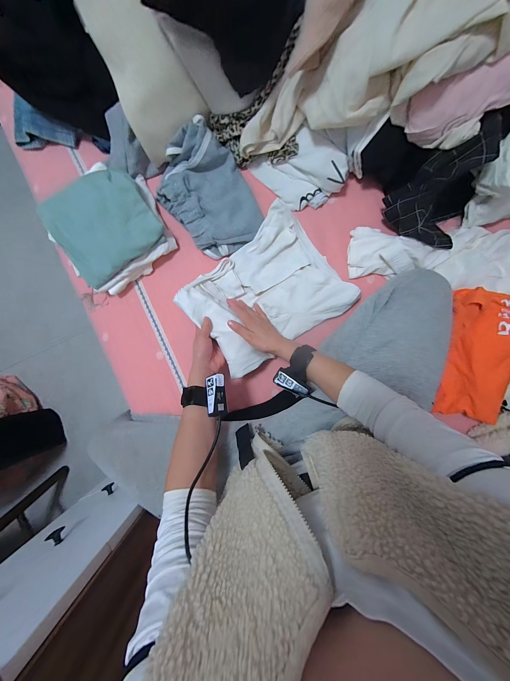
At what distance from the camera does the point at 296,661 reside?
158mm

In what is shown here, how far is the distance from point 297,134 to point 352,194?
176mm

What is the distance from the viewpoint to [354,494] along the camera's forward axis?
21.7cm

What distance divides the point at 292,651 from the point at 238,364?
36.6cm

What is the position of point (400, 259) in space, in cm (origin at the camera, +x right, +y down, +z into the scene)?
(30.3, -17.0, 50.8)

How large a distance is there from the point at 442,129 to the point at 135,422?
823 mm

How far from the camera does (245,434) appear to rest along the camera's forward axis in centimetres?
45.0

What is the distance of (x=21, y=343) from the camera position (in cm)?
109.9

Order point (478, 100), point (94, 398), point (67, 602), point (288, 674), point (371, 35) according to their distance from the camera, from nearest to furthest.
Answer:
point (288, 674), point (67, 602), point (371, 35), point (478, 100), point (94, 398)

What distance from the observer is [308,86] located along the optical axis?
1.463 feet

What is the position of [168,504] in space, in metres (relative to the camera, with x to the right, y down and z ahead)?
(-0.122, 0.230, 0.341)

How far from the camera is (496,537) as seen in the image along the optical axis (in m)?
0.152

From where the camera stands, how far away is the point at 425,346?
1.363 ft

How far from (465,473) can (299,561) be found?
0.166 m

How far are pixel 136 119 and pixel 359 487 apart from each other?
0.715 metres

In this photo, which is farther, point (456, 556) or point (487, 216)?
point (487, 216)

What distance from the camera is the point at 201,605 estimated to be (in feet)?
0.650

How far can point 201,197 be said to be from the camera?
54.7 centimetres

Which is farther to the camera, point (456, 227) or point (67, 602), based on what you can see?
point (456, 227)

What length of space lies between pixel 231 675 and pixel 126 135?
2.605 ft

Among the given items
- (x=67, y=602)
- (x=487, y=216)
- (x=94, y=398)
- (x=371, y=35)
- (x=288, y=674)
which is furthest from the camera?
(x=94, y=398)

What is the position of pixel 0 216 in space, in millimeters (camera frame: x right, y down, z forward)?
(-1243, -607, 1186)
